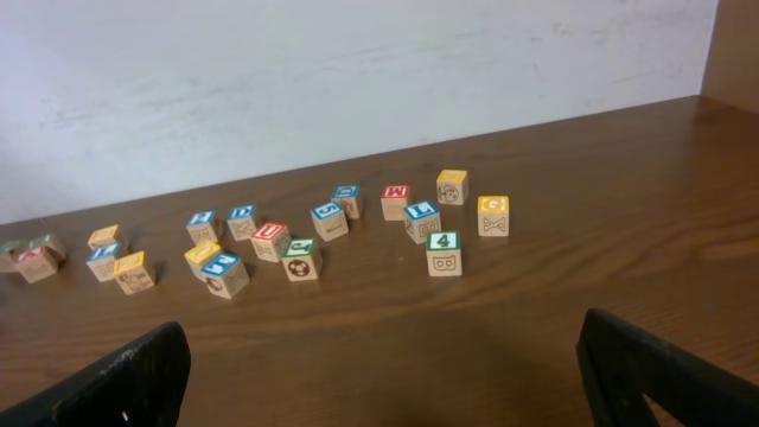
TCP to the block seen at (491, 203) along tool axis (centimetres) = 28
gripper approach distance the wooden cube seen at (454, 178) (centimetres) = 35
gripper lateral delta to the block seen at (491, 203) (centimetres; use signs: + is right) = 11
lateral correction for the wooden cube seen at (454, 178) = right
